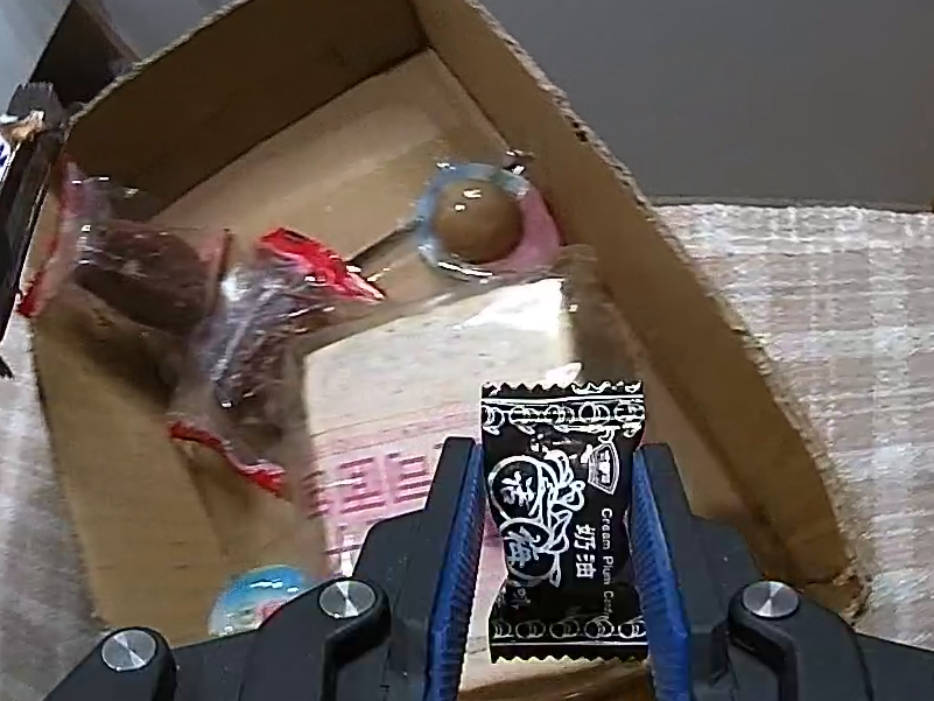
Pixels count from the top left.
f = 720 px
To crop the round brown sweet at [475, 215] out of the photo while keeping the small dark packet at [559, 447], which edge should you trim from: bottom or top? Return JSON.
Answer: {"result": "top"}
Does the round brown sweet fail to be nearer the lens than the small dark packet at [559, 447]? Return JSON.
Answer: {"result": "yes"}
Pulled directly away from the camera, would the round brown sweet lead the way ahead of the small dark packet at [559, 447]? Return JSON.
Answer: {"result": "yes"}
